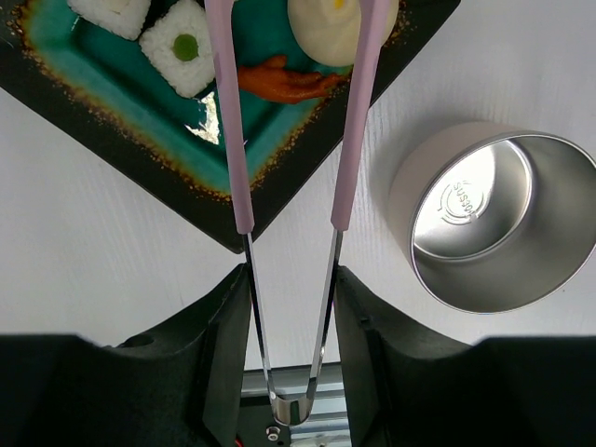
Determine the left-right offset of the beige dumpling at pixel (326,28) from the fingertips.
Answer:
Right by 1.5 centimetres.
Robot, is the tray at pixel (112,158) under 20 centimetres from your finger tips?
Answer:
Yes.
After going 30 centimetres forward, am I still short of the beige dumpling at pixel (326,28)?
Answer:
No.
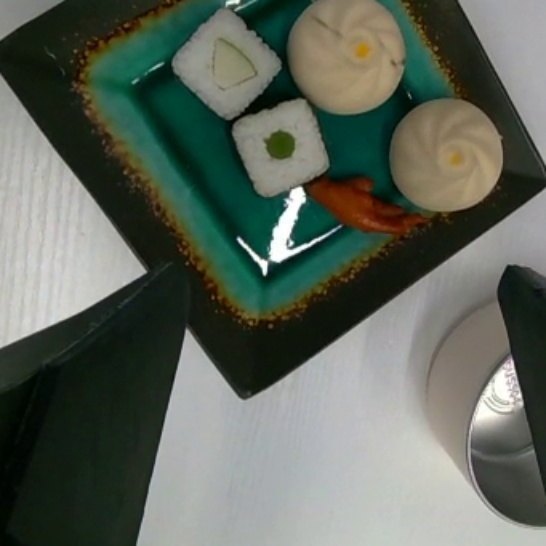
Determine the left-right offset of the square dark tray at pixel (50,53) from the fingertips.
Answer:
Left by 13.6 centimetres.
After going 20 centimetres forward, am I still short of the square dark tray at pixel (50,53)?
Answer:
No.
